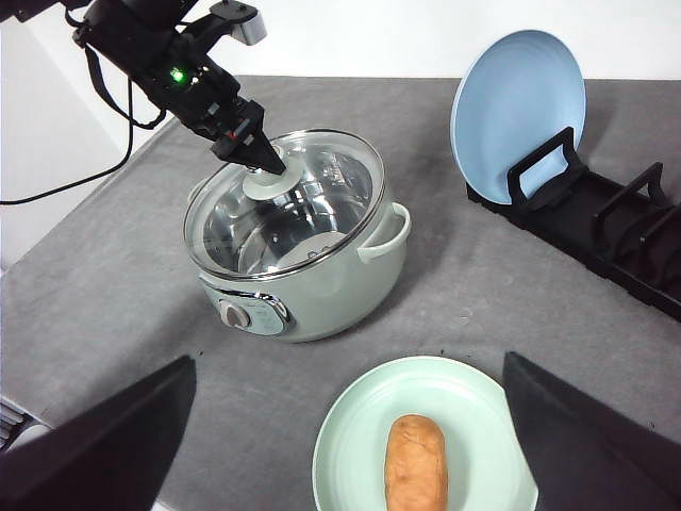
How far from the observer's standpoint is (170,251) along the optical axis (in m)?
0.759

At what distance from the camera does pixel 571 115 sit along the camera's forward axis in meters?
0.605

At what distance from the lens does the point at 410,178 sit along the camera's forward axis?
2.368 ft

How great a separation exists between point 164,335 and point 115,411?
0.593 meters

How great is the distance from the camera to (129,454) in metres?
0.092

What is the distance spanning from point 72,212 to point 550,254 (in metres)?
0.841

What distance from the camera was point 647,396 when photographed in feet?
1.427

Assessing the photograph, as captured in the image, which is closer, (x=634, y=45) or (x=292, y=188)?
(x=292, y=188)

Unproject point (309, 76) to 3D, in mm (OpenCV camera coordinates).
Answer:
(-87, -379, 1027)

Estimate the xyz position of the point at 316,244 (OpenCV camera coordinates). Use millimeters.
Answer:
(-45, -13, 645)

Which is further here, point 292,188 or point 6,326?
point 6,326

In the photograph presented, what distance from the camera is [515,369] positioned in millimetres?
118

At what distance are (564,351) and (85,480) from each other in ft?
1.583

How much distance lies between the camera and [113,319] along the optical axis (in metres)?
0.692

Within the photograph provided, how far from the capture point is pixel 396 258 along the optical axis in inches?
21.19

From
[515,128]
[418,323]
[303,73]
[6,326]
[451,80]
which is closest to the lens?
[418,323]

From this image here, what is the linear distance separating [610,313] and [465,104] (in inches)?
10.71

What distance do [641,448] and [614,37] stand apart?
785mm

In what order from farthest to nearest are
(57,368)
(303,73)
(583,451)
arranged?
(303,73), (57,368), (583,451)

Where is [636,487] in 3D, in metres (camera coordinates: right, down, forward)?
(0.045, 0.037, 0.076)

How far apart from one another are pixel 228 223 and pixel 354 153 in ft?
0.594

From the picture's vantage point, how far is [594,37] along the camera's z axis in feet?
2.341

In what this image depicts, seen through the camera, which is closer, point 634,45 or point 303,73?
point 634,45
